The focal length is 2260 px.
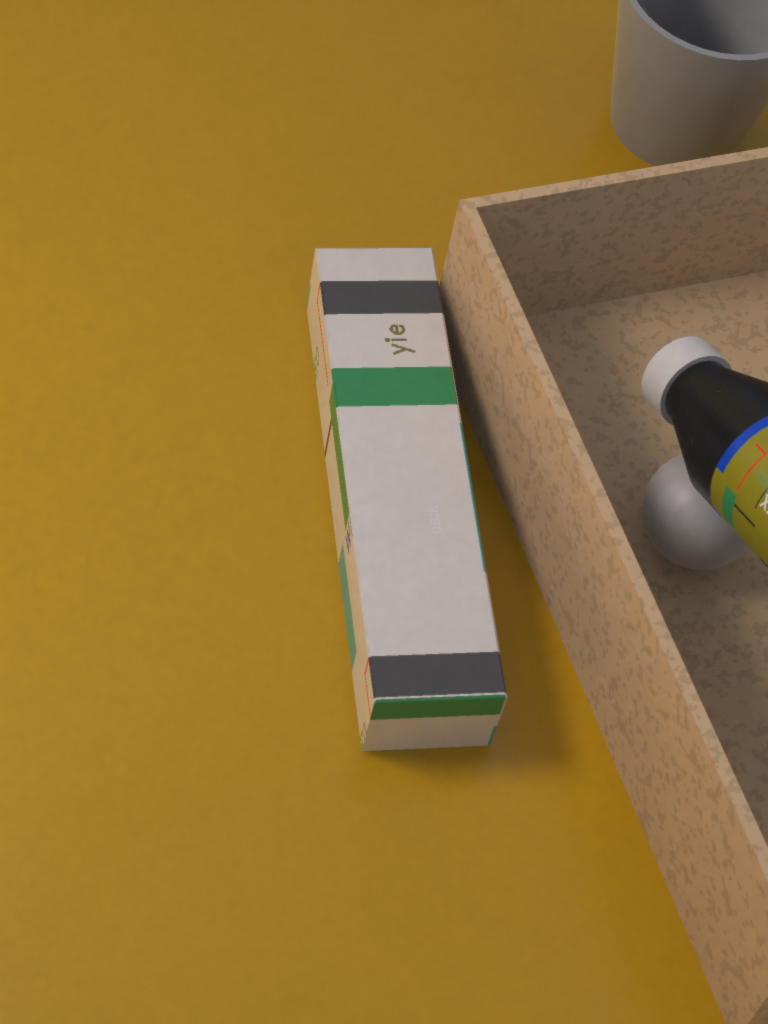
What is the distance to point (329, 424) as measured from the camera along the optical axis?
2.705 feet

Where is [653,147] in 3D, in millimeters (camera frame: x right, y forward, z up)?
(111, 933, 150)

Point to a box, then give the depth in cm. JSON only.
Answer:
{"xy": [402, 503], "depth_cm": 78.8}

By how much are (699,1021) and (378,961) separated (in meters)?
0.11

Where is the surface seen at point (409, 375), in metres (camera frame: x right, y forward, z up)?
(0.009, 0.820, 0.049)

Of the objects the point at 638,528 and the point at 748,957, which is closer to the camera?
the point at 748,957

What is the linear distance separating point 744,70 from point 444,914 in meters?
0.35

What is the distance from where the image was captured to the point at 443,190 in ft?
3.02

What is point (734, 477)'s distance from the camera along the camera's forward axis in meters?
0.75

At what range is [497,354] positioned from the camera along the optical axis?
2.662 feet

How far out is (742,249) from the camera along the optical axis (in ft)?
2.94

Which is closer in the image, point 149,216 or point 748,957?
point 748,957

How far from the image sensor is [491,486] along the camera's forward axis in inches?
33.09

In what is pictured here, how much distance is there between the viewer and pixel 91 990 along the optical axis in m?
0.71

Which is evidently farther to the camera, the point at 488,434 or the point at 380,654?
the point at 488,434

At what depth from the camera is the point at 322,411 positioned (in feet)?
2.76

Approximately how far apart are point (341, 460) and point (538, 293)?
0.411 feet

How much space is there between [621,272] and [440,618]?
0.622 feet
